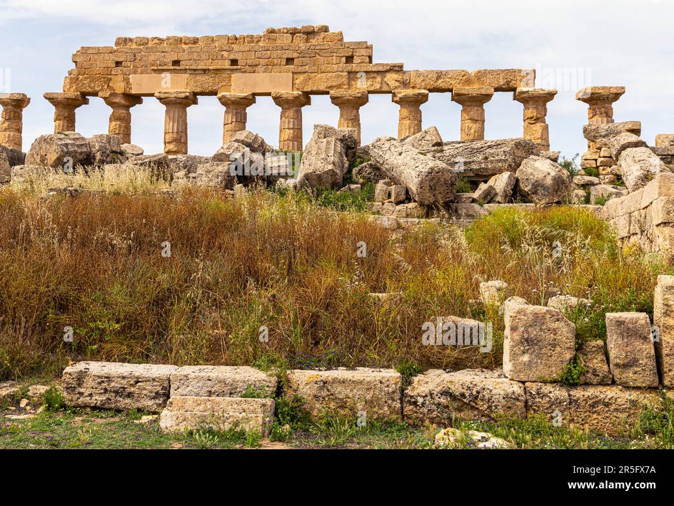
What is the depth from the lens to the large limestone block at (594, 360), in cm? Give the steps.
Opposite edges: (594, 340), (594, 385)
Actual span across the view ~ 34.3 cm
Span in the image = 385 - 340 = 45 px
Focal length ~ 670 px
Distance from the camera = focal length * actual span / span in the image = 670 * 34.3 / 45 = 510.7 cm
